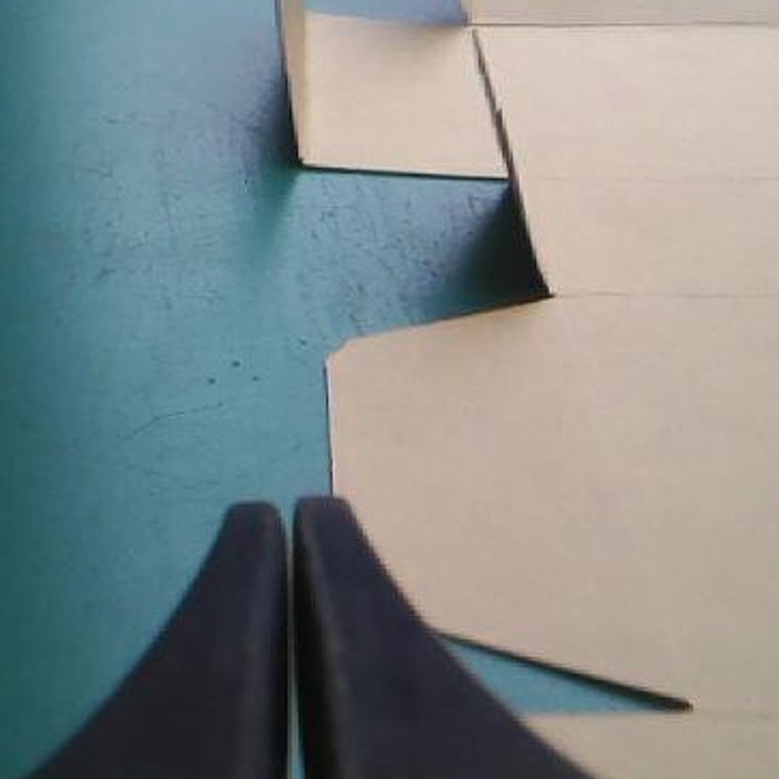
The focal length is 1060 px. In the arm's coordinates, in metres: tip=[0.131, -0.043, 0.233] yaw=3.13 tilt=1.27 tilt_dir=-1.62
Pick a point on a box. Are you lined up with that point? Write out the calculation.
Box: at (674, 441)
Going straight down, the gripper lands: below the image
Error right in the image: about 0.162 m
Error up in the image: about 0.196 m
Image right, in the arm's axes = (cos(yaw), sin(yaw)) = (cos(3.13), sin(3.13)) = (-1.000, 0.012)
Image up, in the arm's axes = (-sin(yaw), cos(yaw)) = (-0.012, -1.000)
Move = error right * image right + error up * image up = 0.162 * (-1.000, 0.012) + 0.196 * (-0.012, -1.000) = (-0.164, -0.194) m
Goal = tip + move = (0.131, -0.043) + (-0.164, -0.194) = (-0.033, -0.237) m
Distance to move = sqrt((-0.164)^2 + (-0.194)^2) = 0.254 m
Lined up (within 0.02 m)? 0.254 >= 0.02, so no
